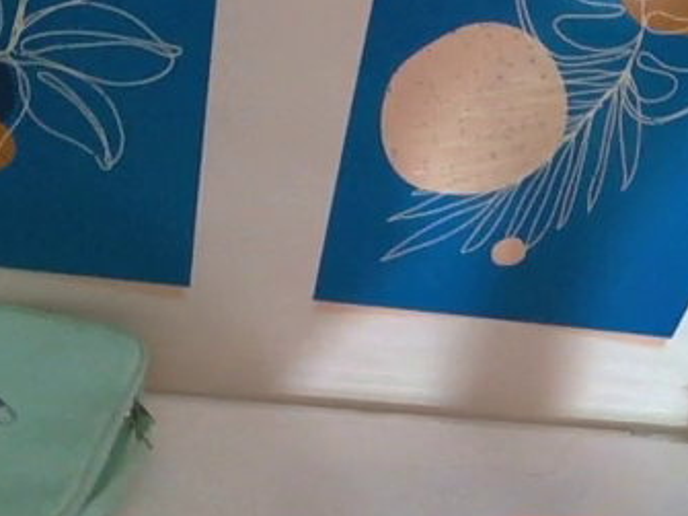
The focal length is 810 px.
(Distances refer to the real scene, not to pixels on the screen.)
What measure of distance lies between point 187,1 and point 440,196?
0.935ft

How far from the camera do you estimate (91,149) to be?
2.388ft

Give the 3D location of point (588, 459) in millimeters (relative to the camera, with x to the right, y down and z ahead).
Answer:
(280, 231, 898)

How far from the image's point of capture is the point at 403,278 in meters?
0.828

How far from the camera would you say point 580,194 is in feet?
2.568

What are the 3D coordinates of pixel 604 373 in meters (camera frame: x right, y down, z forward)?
(0.306, 0.135, 0.921)

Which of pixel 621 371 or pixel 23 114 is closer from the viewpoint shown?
pixel 23 114

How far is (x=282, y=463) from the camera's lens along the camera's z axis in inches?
32.26

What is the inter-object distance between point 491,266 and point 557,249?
2.74 inches

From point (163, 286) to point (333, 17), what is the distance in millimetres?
317

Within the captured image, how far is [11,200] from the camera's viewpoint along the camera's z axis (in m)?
0.752

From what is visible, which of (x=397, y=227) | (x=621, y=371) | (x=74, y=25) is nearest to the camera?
(x=74, y=25)

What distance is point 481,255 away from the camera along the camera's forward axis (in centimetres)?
81.9

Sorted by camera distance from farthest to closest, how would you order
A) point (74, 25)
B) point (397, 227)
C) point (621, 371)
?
point (621, 371) > point (397, 227) > point (74, 25)

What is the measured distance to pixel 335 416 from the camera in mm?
886

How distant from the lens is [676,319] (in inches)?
34.77

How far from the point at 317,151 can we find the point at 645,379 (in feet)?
1.610

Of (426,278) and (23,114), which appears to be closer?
(23,114)

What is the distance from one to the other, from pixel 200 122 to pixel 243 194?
80 millimetres

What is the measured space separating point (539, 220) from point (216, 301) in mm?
334

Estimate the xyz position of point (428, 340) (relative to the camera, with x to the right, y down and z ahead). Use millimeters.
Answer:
(92, 90, 876)

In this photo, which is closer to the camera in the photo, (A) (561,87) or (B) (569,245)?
(A) (561,87)

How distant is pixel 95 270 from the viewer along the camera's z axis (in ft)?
2.623
